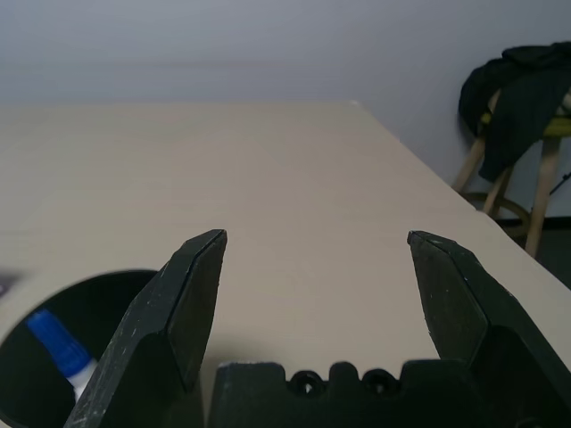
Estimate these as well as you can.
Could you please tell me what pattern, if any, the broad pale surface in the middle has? None, it looks plain
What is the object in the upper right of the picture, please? A stool with dark cloth draped over it
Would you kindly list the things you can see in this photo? A pale tabletop, a dark round dish holding a white item with a blue cap, a wooden-legged stool with dark cloth on it, a plain wall and a black gripper.
Is the white pen seen at 62,358 less than 64 millimetres out from the lens? no
